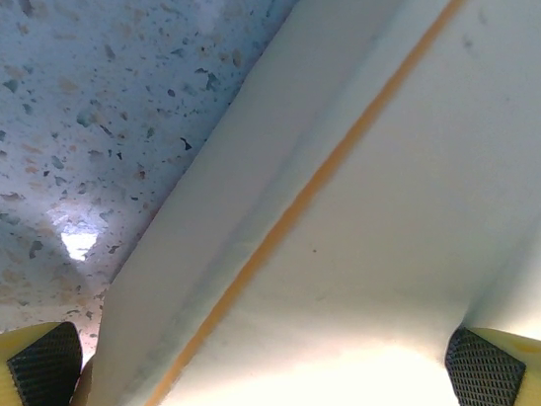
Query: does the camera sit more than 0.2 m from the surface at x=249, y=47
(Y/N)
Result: N
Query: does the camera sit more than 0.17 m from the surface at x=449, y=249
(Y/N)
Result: N
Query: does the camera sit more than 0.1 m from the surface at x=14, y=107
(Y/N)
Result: N
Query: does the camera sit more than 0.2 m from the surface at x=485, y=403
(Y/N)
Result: N
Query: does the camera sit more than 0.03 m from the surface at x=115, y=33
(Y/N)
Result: Y
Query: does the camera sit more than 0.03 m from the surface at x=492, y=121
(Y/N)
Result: Y
